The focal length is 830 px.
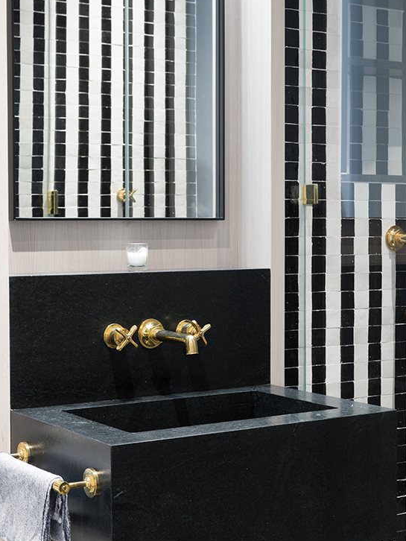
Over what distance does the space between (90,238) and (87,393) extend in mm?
402

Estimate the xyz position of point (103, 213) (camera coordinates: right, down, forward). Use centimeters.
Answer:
(-26, -15, 215)

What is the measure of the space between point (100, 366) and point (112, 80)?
0.74 m

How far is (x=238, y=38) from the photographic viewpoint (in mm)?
2365

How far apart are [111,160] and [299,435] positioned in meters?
0.86

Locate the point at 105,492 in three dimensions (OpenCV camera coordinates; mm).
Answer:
(-183, 415, 1549)

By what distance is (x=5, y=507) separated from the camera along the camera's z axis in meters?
1.77

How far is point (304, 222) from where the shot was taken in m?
2.21

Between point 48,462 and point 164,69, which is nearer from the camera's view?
point 48,462

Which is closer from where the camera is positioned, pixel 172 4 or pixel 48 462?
pixel 48 462

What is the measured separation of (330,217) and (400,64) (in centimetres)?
40

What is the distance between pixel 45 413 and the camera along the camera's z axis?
1.89 meters

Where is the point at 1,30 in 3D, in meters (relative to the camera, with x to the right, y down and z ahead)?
(-0.46, -0.55, 1.91)

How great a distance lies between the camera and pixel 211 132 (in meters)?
2.32

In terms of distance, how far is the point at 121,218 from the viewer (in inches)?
85.7

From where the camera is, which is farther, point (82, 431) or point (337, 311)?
point (337, 311)

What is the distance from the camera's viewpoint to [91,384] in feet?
6.65

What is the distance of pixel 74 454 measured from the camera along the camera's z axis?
65.7 inches

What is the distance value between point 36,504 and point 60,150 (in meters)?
0.88

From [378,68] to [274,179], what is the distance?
427 mm

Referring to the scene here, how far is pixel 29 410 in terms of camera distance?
1.92 m
